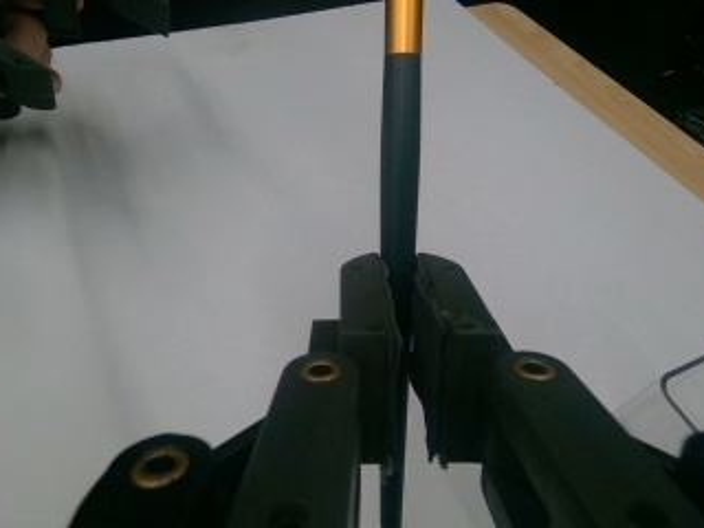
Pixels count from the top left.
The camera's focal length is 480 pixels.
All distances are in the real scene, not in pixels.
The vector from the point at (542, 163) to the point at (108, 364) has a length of 0.341 m.
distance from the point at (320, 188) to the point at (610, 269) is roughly 0.211 m
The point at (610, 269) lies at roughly 0.326 m from the camera.
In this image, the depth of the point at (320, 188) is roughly 0.350 m.
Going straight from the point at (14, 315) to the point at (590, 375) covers 0.331 m.
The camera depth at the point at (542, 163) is 0.387 m.
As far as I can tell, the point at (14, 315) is 0.269 m from the camera.
